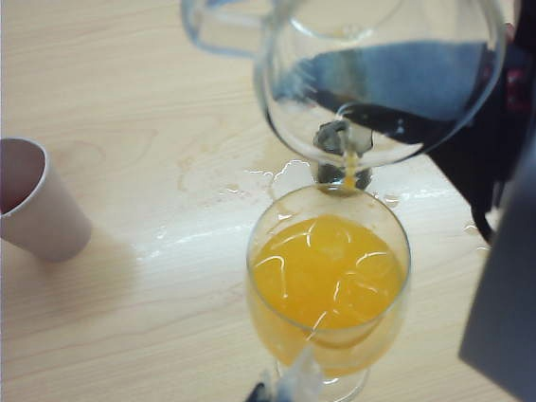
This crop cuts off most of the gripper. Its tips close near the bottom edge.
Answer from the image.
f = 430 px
Input: Is the cup near (43, 220) within a radius of 200 millimetres around the gripper fingertips? Write 1 for yes and 0 for no.
Output: 0
